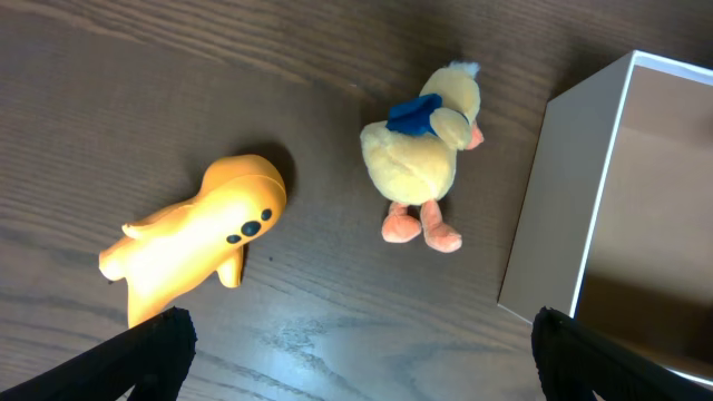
Going straight to the orange toy from the yellow plush duck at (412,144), does the wrist move toward the image's left or right side? Answer: left
Which way, left or right, should you tell someone standing behind the camera and facing the same way to turn so the orange toy is straight ahead? Answer: left
Scanning the photo bottom row first and moving up, which gets encountered later, the yellow plush duck or the orange toy? Answer: the yellow plush duck
